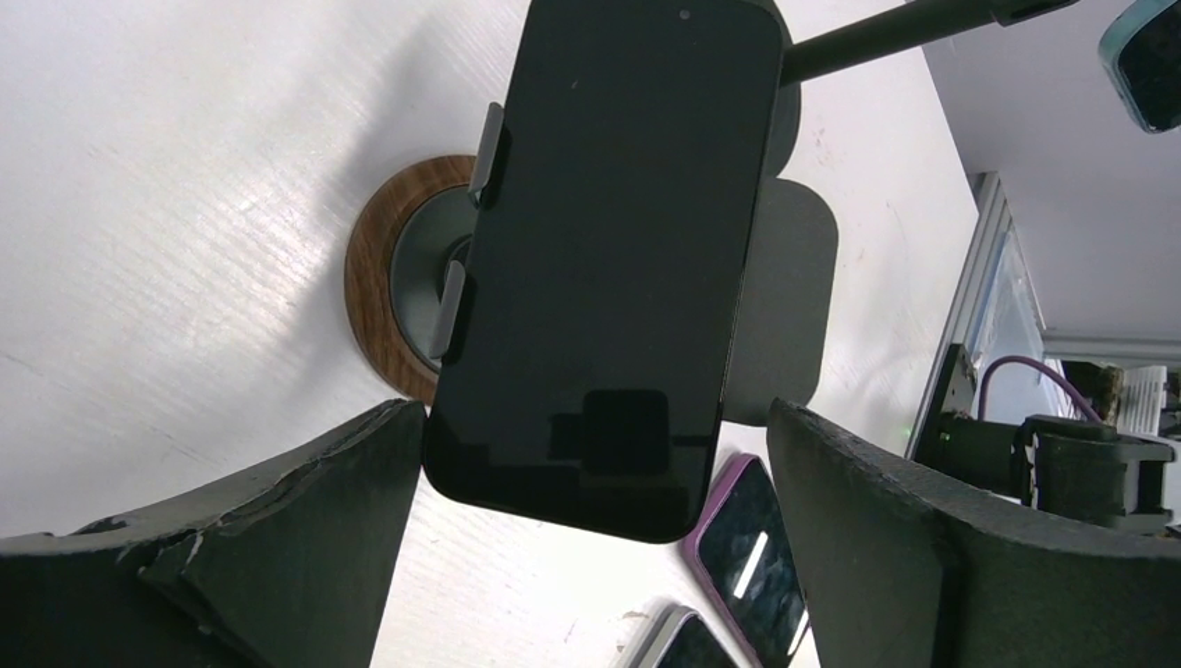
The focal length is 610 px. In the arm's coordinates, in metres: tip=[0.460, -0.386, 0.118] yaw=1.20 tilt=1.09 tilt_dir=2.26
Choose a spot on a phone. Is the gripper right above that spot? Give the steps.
Phone: at (571, 437)
Spot straight below the gripper: (591, 414)
Offset right in the picture ≈ -0.003 m
Offset up in the picture ≈ -0.006 m
Picture right, in the arm's axes = (cos(yaw), sin(yaw)) = (cos(1.20), sin(1.20)) = (0.362, 0.932)
Picture up, in the arm's axes = (-sin(yaw), cos(yaw)) = (-0.932, 0.362)
Move = offset right * picture right + offset up * picture up = -0.003 * (0.362, 0.932) + (-0.006) * (-0.932, 0.362) = (0.005, -0.005) m
Target = tip + move = (0.460, -0.386) + (0.005, -0.005) = (0.465, -0.391) m
Length of the move = sqrt(0.005^2 + (-0.005)^2) = 0.007 m
Lined up (within 0.02 m)? 0.007 < 0.02, so yes
